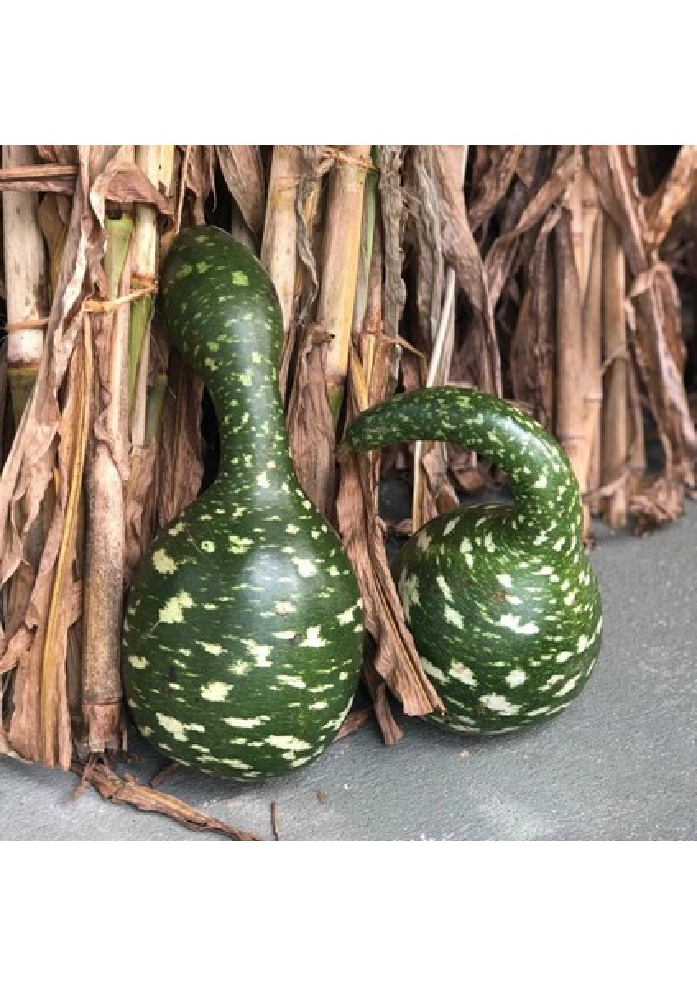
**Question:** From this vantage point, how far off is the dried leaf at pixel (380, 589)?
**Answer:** 105.7cm

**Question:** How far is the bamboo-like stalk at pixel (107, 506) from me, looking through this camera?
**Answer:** 101.5cm

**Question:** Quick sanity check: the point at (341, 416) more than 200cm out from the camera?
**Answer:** no

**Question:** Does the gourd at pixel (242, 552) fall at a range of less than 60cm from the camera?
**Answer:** no

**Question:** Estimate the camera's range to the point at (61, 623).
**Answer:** 101.4cm

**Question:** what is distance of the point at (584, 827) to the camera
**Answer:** 99.4cm

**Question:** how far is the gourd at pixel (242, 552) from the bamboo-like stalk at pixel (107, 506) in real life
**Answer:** 9.0cm

